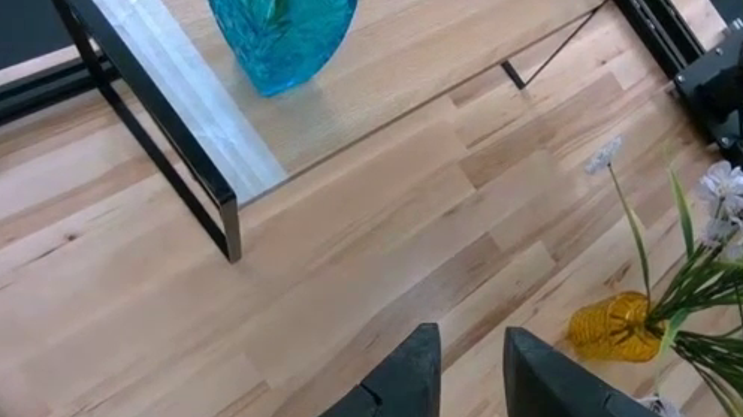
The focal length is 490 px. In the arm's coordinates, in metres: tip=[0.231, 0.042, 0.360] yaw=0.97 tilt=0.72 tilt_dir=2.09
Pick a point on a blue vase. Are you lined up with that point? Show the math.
Blue vase: at (283, 29)
Going straight down, the gripper lands at: (302, 396)
Offset right in the picture: about -0.050 m
Offset up in the picture: about 0.197 m
Picture right, in the arm's axes = (cos(yaw), sin(yaw)) = (cos(0.97), sin(0.97)) = (0.565, 0.825)
Picture up, in the arm's axes = (-sin(yaw), cos(yaw)) = (-0.825, 0.565)
Move = offset right * picture right + offset up * picture up = -0.050 * (0.565, 0.825) + 0.197 * (-0.825, 0.565) = (-0.191, 0.070) m
Goal = tip + move = (0.231, 0.042) + (-0.191, 0.070) = (0.040, 0.112) m
Distance to move = sqrt((-0.191)^2 + 0.070^2) = 0.203 m
Lined up (within 0.02 m)? 0.203 >= 0.02, so no
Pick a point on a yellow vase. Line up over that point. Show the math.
Yellow vase: at (607, 335)
Going straight down, the gripper lands at: (302, 396)
Offset right in the picture: about 0.298 m
Offset up in the picture: about 0.062 m
Picture right, in the arm's axes = (cos(yaw), sin(yaw)) = (cos(0.97), sin(0.97)) = (0.565, 0.825)
Picture up, in the arm's axes = (-sin(yaw), cos(yaw)) = (-0.825, 0.565)
Move = offset right * picture right + offset up * picture up = 0.298 * (0.565, 0.825) + 0.062 * (-0.825, 0.565) = (0.117, 0.281) m
Goal = tip + move = (0.231, 0.042) + (0.117, 0.281) = (0.348, 0.323) m
Distance to move = sqrt(0.117^2 + 0.281^2) = 0.304 m
Lined up already (within 0.02 m)? 0.304 >= 0.02, so no
